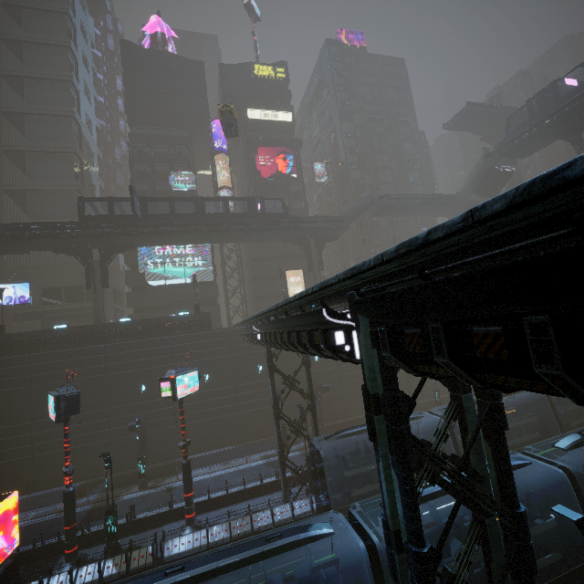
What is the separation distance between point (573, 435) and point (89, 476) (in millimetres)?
35296

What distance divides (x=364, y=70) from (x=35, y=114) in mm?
56368

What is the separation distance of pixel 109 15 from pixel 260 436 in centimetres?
10513

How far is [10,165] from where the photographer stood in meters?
41.6

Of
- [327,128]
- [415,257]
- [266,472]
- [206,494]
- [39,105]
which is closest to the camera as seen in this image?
[415,257]

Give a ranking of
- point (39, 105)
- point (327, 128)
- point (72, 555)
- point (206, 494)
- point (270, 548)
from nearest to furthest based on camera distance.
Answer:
point (270, 548) → point (72, 555) → point (206, 494) → point (39, 105) → point (327, 128)

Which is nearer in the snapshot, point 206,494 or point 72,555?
point 72,555

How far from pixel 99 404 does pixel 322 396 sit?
2252 centimetres

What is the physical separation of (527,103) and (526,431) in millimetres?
35653

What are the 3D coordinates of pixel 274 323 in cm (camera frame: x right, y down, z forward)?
(-83, 146, 1355)

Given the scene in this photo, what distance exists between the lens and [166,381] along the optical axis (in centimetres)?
1762

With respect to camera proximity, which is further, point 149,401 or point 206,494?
point 149,401

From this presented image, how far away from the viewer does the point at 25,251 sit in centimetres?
3222

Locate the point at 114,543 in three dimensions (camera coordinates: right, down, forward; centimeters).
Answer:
(-993, 1407, 1634)

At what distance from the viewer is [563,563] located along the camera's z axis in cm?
1077

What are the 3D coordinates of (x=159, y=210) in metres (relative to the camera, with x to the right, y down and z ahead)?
(-19.47, -11.97, 42.81)

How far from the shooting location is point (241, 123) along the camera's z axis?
4831 cm

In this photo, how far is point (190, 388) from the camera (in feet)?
61.8

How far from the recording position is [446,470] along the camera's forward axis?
629 cm

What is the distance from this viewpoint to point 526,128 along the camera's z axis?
33.9 meters

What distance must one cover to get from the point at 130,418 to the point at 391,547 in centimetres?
2845

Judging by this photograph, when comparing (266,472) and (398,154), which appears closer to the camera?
(266,472)

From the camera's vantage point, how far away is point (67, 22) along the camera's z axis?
4750 centimetres
